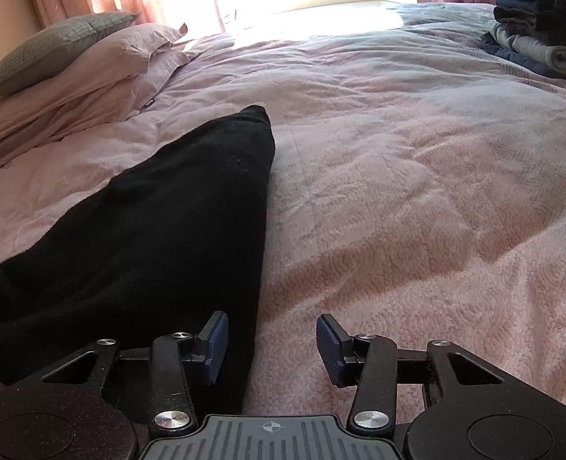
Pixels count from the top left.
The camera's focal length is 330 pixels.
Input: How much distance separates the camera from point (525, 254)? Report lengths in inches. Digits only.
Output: 7.5
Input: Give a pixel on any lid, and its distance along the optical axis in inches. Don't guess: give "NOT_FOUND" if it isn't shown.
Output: NOT_FOUND
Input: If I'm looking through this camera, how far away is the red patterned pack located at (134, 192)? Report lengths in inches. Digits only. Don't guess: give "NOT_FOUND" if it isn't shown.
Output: NOT_FOUND
